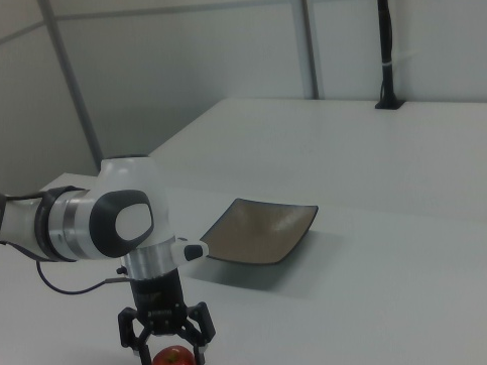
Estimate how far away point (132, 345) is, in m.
0.981
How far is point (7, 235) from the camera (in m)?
0.796
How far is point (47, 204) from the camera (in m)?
0.827
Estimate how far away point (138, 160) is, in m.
0.861
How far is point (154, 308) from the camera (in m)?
0.914
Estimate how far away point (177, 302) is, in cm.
93.2
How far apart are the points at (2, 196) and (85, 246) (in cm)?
12.4
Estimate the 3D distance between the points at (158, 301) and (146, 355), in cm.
12.5
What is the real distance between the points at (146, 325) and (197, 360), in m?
0.096
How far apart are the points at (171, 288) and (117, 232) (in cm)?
16.0
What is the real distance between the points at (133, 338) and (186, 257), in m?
0.173
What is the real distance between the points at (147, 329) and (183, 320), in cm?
5.9
